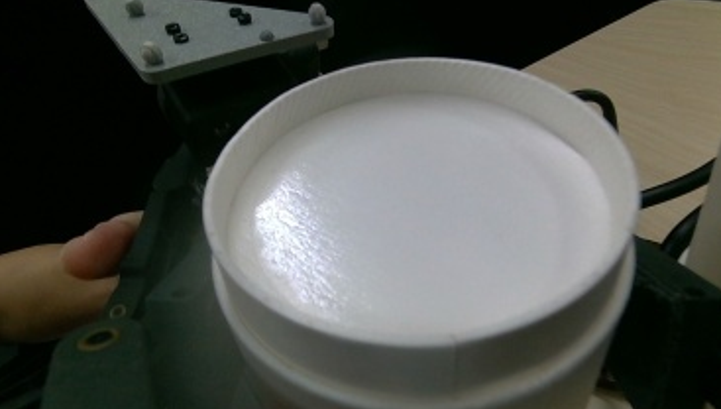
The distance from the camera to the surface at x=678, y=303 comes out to 6.4 centimetres.
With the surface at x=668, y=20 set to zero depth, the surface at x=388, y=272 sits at -42.9 centimetres.
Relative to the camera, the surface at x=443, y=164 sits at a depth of 7.4 centimetres.
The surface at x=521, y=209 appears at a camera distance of 6.6 centimetres.
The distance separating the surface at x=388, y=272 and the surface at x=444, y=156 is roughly 2.5 centimetres.
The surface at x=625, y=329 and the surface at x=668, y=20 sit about 57.4 centimetres from each other.
